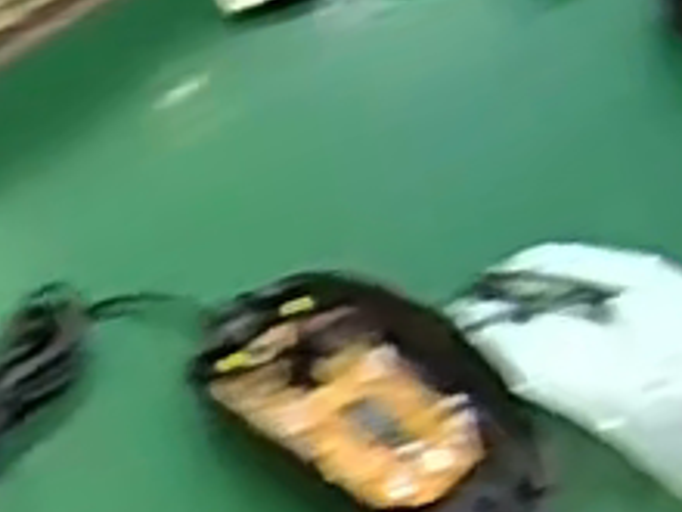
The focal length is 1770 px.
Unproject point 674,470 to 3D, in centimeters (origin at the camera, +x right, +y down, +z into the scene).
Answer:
(8.7, 5.6, 45.9)

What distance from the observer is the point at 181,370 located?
47.9cm

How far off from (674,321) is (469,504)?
7.6 centimetres

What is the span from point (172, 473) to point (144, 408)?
21 mm

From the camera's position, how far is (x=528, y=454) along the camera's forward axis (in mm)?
461

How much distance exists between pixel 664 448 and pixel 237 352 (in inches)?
4.59

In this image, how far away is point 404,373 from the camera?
47.5 cm

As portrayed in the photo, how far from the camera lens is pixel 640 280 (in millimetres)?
487

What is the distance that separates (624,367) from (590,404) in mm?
13

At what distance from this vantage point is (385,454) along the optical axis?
461 mm

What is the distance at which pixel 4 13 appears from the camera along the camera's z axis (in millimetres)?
584

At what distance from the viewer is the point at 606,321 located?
475 millimetres

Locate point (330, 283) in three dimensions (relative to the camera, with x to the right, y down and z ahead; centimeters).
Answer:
(-0.3, 0.8, 48.9)

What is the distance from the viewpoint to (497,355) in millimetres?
474

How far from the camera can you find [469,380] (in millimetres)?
472

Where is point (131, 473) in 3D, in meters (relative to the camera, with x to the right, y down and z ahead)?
(-0.055, 0.057, 0.462)

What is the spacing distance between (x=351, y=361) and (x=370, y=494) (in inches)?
1.60
